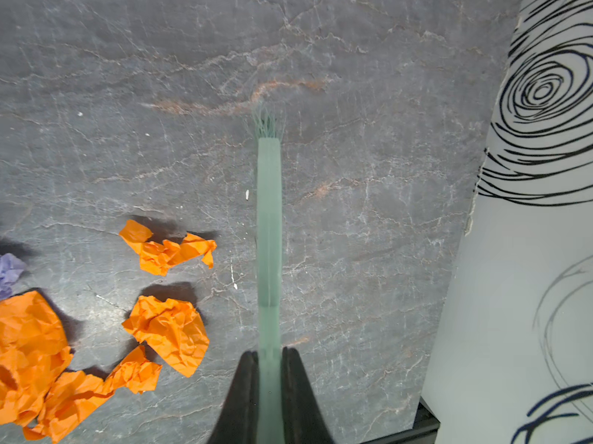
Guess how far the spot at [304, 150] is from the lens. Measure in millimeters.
About 260 mm
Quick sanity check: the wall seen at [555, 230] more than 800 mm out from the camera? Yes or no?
No
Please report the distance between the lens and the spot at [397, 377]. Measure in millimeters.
About 395 mm
